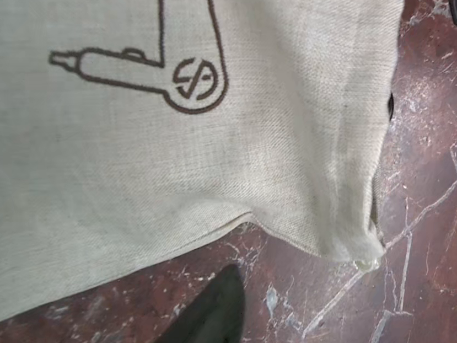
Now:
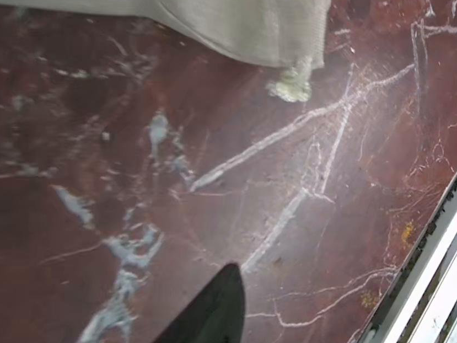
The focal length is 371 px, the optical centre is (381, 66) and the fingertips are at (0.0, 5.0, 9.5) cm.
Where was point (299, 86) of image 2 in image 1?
[368, 265]
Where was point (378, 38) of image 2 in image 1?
[424, 169]
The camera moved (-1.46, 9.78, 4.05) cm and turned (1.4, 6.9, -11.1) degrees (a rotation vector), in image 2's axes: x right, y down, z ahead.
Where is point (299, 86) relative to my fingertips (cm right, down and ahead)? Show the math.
In image 1: (368, 265)
Lens distortion: small, but non-square pixels can throw off triangulation
Depth by eye ≈ 16.6 cm
Right of the camera = (x - centre x) * depth / focal length = (299 - 381) * 16.6 / 371 = -3.7 cm
Down from the camera = (y - centre y) * depth / focal length = (86 - 66) * 16.6 / 371 = 0.9 cm
Offset = (right, down, depth) - fingertips = (-3.7, 0.9, 16.6) - (0.0, 5.0, 9.5) = (-3.7, -4.1, 7.1) cm
Is that point where the fingertips would close? no
